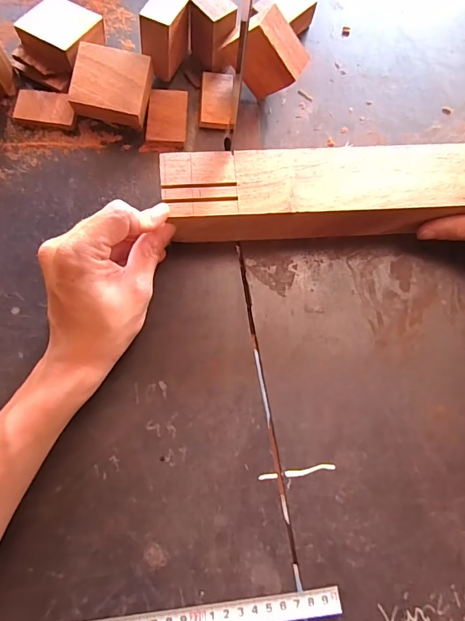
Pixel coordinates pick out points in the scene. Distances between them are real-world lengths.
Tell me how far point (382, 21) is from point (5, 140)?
1.307 ft

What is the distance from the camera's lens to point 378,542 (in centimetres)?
31.6

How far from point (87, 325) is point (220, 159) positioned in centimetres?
16.0

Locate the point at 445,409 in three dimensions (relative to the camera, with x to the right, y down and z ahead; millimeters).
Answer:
(170, 77, 339)

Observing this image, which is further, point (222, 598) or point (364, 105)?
point (364, 105)

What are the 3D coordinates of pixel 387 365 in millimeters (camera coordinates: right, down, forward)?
(126, 44, 344)

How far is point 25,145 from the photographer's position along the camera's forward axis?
1.180ft

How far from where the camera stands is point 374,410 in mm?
337

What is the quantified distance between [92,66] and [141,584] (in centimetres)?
41.3

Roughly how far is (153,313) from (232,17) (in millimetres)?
269

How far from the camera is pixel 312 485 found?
32.1 centimetres

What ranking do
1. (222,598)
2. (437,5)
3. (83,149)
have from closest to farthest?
(222,598), (83,149), (437,5)

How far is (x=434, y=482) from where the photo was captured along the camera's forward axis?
32.8cm

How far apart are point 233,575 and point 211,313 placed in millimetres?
190

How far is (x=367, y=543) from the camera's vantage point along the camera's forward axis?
316 mm

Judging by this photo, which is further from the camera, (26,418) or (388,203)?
(388,203)

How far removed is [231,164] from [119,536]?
0.29 meters

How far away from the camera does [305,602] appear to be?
30.5 cm

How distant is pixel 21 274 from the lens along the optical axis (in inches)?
13.20

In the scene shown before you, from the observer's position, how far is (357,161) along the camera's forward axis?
319 mm

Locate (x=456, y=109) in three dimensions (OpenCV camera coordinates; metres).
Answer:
(0.218, -0.197, 0.396)

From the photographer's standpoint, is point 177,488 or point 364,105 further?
point 364,105

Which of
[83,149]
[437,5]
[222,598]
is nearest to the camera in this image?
[222,598]
